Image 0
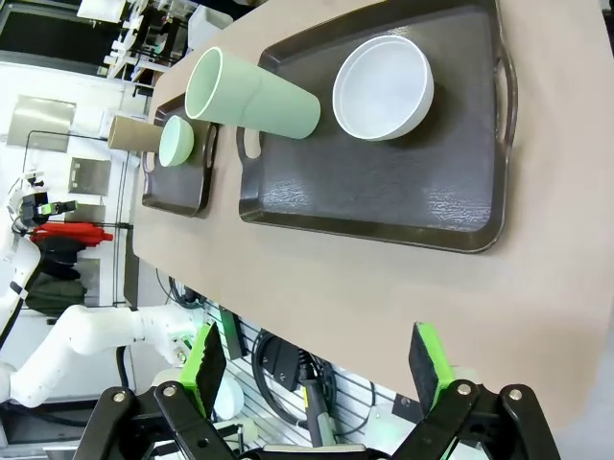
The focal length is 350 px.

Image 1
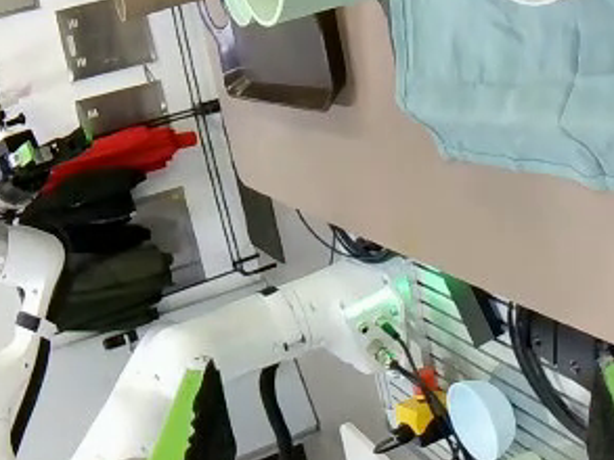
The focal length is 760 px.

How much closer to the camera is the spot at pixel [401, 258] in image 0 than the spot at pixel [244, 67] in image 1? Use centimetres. 68.9cm.
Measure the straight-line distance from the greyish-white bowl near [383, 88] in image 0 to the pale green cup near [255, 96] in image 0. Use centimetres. 14.7cm.
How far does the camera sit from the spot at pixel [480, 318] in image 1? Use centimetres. 92.9cm.
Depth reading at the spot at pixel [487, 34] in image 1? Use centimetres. 49.3cm.
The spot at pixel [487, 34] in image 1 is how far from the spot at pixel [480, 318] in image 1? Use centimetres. 50.8cm.
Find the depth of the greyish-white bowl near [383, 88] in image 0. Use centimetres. 36.9cm.
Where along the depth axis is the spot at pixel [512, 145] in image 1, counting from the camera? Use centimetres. 50.3cm.
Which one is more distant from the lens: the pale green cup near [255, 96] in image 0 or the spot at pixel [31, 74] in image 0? The spot at pixel [31, 74] in image 0.
